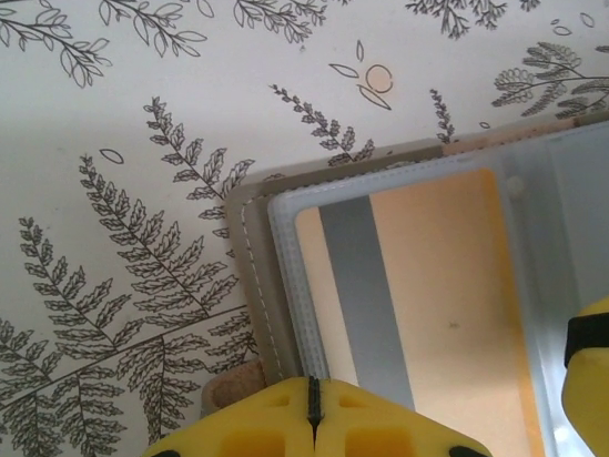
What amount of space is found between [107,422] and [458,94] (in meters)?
0.120

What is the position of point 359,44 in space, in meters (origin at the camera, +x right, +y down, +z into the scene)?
(0.014, -0.047, 0.111)

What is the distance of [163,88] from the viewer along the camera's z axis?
0.324 ft

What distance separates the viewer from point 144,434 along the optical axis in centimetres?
9.7

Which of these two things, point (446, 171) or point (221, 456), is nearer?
point (221, 456)

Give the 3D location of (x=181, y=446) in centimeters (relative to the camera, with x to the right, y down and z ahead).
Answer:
(-1.9, 3.3, 6.4)

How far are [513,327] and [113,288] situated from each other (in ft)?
0.335

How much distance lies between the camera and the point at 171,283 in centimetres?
9.9

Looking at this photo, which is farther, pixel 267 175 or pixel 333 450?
pixel 267 175

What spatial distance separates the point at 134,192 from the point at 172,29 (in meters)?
0.038

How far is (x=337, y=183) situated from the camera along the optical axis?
102 millimetres

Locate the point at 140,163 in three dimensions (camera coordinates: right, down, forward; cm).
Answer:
(-3.7, -1.5, 9.7)

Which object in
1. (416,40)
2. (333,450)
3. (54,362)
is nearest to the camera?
(333,450)

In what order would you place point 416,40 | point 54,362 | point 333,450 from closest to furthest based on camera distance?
point 333,450, point 54,362, point 416,40

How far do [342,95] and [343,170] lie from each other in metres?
0.019

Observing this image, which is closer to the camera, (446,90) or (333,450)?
(333,450)

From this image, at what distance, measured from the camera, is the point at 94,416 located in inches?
3.73

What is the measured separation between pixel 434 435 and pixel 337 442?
0.015 m

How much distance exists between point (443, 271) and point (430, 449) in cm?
5.5

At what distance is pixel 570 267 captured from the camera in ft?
0.398

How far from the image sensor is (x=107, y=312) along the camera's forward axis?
95 millimetres

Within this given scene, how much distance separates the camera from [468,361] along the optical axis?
0.363ft

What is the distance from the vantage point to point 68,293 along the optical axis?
3.68 inches
